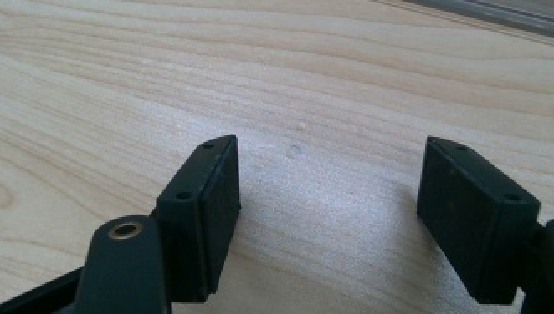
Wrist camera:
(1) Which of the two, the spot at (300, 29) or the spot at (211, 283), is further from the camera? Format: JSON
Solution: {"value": "spot at (300, 29)"}
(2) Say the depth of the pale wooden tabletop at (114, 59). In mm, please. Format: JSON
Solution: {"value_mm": 142}
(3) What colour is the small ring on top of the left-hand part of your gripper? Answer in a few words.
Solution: Brassy gold
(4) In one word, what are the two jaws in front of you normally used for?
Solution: Gripping
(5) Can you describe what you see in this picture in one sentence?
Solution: Two dark gripper fingers are held open above a pale wood-grain surface, with nothing between them.
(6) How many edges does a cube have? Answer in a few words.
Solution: Twelve edges
